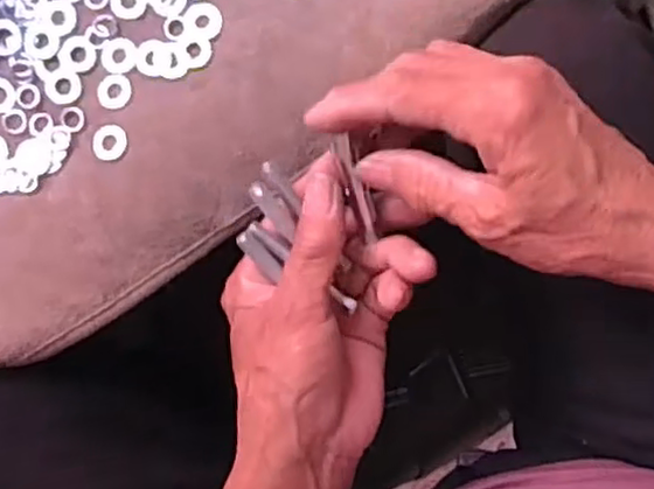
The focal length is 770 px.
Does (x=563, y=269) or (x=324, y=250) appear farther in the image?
(x=324, y=250)

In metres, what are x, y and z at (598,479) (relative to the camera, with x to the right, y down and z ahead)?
(0.133, 0.115, 0.359)

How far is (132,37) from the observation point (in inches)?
14.89

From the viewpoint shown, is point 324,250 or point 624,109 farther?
point 624,109

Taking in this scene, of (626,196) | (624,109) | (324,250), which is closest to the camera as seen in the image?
(626,196)

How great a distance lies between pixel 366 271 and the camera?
0.337 m

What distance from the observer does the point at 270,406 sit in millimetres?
297

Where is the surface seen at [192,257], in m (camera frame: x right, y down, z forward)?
(-0.066, 0.008, 0.383)

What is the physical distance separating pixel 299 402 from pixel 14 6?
0.236 metres

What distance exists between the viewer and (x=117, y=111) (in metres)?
0.375

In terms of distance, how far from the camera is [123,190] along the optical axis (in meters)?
0.372

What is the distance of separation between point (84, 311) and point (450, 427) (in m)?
0.501

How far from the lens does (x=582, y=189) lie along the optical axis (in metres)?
0.261

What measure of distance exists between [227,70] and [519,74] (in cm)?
15.4

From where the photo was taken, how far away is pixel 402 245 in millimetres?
316

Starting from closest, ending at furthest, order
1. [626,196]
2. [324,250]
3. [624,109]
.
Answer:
1. [626,196]
2. [324,250]
3. [624,109]

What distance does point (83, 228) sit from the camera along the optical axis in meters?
0.372

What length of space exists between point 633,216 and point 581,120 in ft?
0.125

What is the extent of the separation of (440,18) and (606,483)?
234mm

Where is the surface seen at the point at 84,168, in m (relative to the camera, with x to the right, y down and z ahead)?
(-0.114, -0.034, 0.376)

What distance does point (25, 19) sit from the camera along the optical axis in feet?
1.255
